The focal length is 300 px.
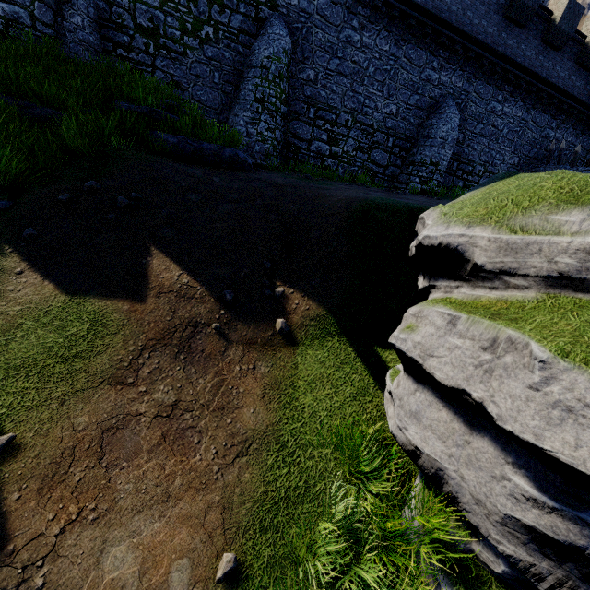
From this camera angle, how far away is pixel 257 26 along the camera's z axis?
43.9 feet

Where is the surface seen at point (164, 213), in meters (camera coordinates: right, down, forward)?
(-3.24, -2.03, 7.32)

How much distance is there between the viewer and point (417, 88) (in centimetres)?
1620

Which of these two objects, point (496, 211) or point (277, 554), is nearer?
point (496, 211)

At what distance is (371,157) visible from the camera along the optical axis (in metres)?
17.2

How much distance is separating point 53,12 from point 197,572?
1669 cm

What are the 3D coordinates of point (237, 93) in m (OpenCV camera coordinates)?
(-2.79, -9.75, 14.27)

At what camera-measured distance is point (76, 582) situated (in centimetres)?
310

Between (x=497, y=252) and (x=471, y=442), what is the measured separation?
7.25ft

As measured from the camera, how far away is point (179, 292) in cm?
612

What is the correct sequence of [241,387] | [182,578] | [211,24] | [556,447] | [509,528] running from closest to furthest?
[556,447]
[509,528]
[182,578]
[241,387]
[211,24]

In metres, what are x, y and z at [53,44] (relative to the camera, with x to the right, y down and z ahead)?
(-8.34, -8.63, 10.17)

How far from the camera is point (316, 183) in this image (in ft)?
35.5

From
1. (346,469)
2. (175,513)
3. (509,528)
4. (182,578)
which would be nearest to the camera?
(509,528)

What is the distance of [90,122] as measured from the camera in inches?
311

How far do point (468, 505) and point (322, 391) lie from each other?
112 inches

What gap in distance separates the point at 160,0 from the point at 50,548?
17.7 meters

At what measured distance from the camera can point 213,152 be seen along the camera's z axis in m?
10.4

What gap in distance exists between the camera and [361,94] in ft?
51.4

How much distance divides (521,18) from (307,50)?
11.4 meters

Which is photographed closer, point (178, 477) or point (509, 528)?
point (509, 528)

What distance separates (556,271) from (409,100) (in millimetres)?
17366

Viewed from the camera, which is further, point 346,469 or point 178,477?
point 346,469
